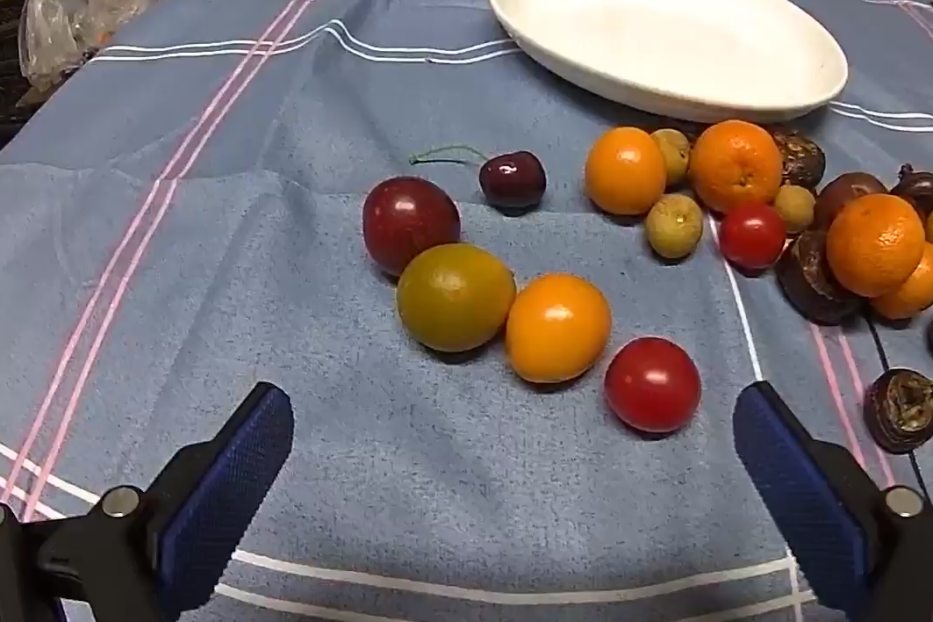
Is the empty white oval plate at <657, 31> farther from the left or right edge of the photo? left
To centre the red tomato at <650, 384> by trimming the frame, which side should I trim, left or right? left
